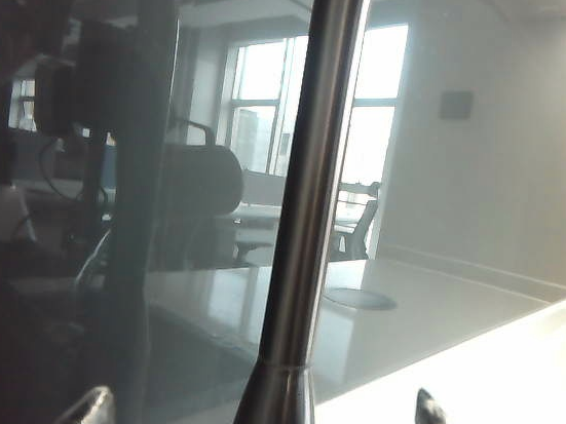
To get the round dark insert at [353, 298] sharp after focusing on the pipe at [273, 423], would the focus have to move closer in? no
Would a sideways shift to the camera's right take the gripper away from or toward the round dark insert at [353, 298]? toward
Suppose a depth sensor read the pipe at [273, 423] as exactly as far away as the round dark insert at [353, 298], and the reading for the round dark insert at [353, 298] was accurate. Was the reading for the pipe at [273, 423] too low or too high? too high
